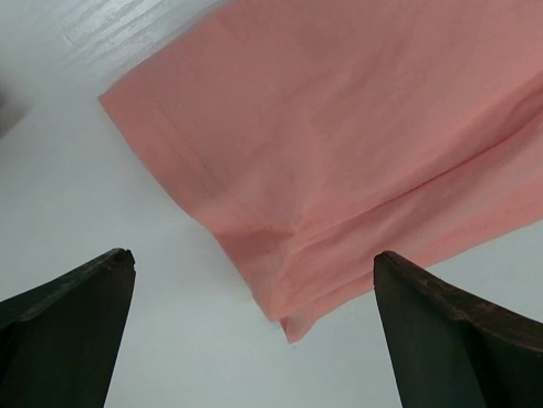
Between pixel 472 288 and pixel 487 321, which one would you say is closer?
pixel 487 321

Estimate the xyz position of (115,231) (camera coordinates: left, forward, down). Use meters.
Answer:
(0.089, 0.246, 0.016)

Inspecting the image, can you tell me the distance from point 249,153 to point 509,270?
0.187 metres

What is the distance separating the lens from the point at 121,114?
19.9 cm

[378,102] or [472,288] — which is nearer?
[378,102]

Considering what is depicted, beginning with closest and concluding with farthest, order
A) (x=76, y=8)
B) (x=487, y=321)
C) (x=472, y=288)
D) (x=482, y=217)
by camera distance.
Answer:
(x=487, y=321), (x=76, y=8), (x=482, y=217), (x=472, y=288)

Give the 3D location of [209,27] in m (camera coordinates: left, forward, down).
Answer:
(0.027, 0.190, -0.078)

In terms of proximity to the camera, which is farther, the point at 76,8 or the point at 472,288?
the point at 472,288

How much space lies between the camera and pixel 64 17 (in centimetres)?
18.8

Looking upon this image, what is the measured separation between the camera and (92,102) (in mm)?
208

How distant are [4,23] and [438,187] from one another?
22.2cm

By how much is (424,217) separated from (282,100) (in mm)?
103

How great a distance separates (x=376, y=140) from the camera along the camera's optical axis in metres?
0.216

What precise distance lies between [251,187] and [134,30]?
0.298 ft

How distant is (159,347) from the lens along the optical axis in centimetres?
29.7

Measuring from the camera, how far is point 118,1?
0.186 metres

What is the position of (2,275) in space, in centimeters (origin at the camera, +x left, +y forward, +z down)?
(16.1, 25.7, 4.3)

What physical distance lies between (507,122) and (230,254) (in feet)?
0.513

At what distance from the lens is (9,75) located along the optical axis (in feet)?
0.653

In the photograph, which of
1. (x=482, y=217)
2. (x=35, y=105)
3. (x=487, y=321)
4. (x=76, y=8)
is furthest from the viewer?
(x=482, y=217)

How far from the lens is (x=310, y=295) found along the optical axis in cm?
25.6

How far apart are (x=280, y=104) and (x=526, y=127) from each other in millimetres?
124

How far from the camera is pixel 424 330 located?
0.102 meters
